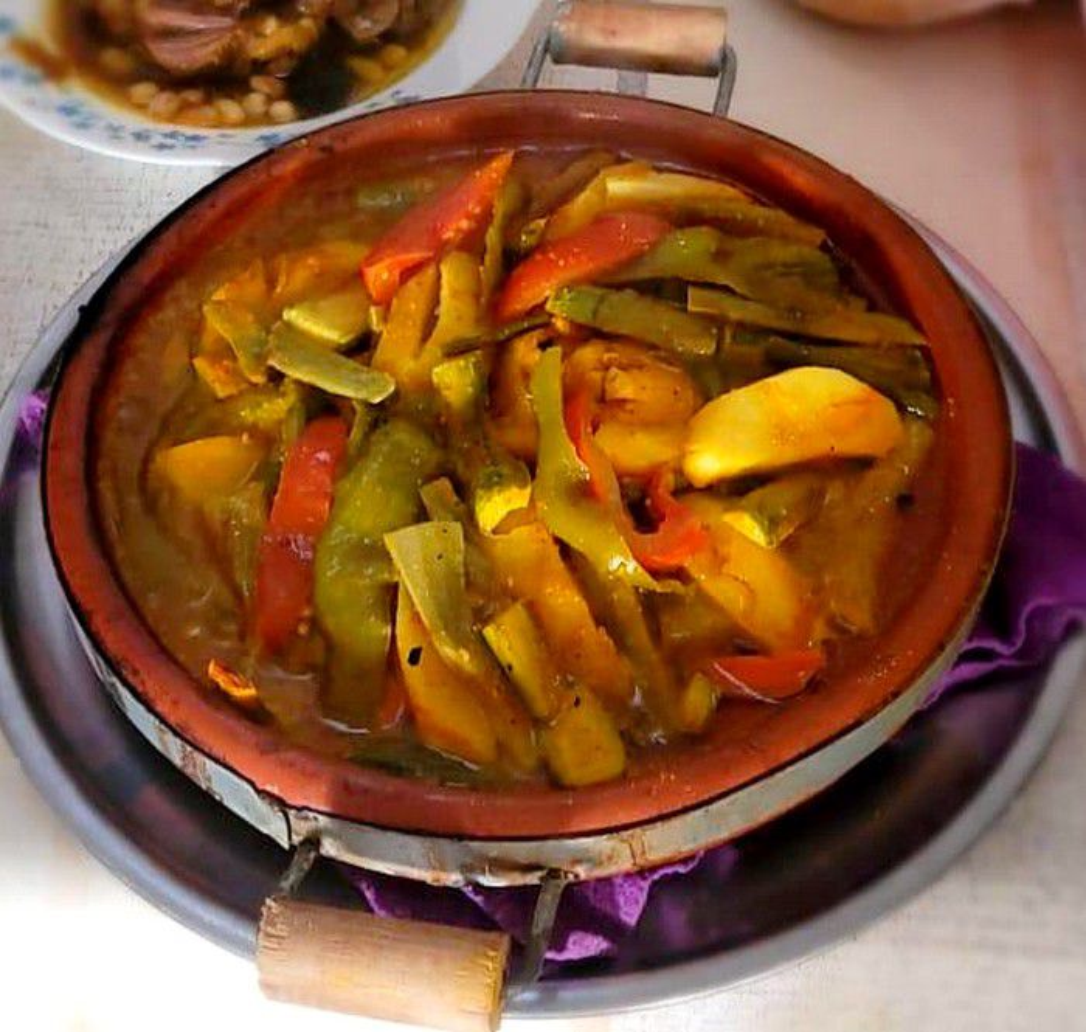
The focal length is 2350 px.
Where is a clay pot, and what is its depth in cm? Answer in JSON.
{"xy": [743, 728], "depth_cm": 63.6}
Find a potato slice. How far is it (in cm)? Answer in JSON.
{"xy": [788, 425], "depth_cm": 67.6}
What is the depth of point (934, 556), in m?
0.67
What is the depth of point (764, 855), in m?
0.69
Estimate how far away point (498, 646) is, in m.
0.64
